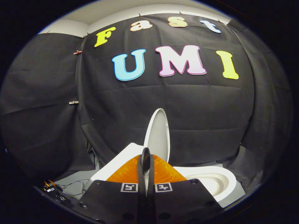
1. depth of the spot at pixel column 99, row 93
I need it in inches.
34.9 inches
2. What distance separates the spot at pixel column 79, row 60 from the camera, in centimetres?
88.4 centimetres
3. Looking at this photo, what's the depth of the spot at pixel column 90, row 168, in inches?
41.5 inches
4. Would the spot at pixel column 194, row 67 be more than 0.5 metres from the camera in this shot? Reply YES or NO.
YES
